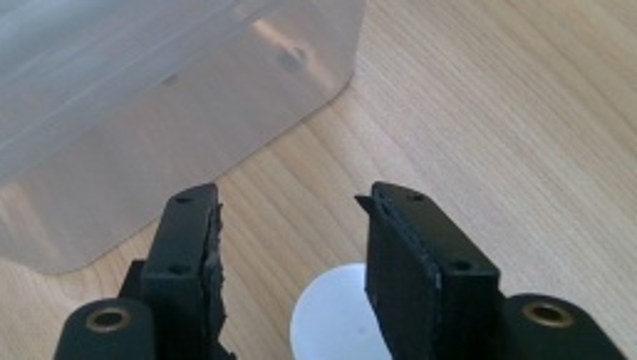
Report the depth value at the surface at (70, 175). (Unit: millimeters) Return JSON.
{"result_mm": 152}
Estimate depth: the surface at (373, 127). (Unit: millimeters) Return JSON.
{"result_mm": 234}
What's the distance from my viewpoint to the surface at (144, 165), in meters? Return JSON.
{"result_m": 0.18}
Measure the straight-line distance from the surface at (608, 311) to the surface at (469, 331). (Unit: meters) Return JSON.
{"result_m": 0.16}
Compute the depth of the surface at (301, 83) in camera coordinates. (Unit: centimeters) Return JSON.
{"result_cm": 20}
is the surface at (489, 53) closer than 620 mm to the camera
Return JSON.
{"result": true}
